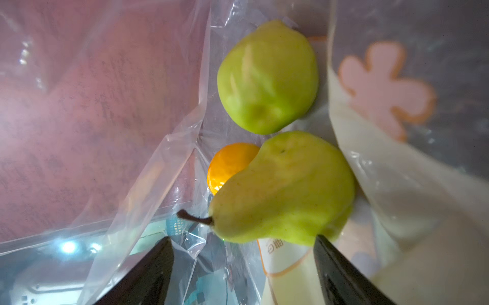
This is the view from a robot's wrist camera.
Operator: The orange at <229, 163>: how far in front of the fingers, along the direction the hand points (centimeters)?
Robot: 8.4cm
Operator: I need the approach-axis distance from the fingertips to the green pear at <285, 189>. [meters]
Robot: 0.021m
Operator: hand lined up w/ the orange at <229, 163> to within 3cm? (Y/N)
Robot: Y
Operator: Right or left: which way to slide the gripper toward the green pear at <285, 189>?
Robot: right
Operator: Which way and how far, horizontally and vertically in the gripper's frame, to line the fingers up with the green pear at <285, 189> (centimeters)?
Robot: right by 2.6cm; up by 2.0cm
